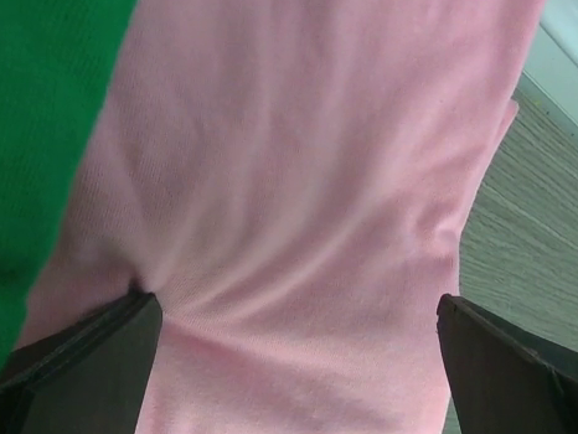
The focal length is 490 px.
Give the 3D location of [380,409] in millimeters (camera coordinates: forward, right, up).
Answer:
(184, 35, -75)

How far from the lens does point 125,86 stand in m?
0.12

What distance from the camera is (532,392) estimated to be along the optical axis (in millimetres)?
85

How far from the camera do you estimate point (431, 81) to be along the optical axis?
16.0 centimetres

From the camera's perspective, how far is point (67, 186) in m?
0.12

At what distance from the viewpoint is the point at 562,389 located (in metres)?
0.07

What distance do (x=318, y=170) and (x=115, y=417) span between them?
8.9 cm

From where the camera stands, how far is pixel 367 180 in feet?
0.53

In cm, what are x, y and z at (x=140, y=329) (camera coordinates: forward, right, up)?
(13.0, -3.9, -3.0)

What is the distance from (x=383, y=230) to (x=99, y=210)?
93 millimetres

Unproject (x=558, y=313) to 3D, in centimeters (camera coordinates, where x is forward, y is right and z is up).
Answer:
(27.1, 15.5, -5.5)

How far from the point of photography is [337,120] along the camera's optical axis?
15.2cm

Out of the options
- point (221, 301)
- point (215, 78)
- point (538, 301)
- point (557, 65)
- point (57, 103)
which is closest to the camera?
point (57, 103)

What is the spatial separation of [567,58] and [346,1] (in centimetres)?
12.9

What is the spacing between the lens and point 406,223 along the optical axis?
6.80 inches

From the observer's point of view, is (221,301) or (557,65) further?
(557,65)

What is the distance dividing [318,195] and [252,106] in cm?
3.6

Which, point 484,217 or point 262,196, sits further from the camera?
point 484,217

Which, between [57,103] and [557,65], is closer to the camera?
[57,103]

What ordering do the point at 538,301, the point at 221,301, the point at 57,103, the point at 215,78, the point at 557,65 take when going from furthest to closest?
the point at 538,301 > the point at 557,65 > the point at 221,301 > the point at 215,78 > the point at 57,103

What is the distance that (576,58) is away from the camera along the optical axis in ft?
0.70

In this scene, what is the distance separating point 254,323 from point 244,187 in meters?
0.05

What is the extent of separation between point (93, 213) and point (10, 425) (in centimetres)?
6.2
